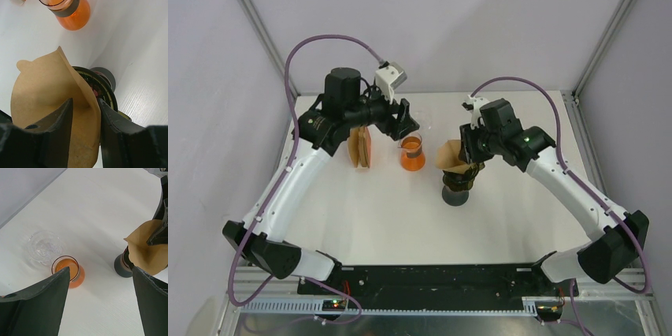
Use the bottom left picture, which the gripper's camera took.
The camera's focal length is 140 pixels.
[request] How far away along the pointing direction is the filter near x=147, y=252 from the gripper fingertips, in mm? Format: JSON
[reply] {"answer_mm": 117}
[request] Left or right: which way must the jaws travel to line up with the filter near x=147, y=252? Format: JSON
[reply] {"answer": "right"}
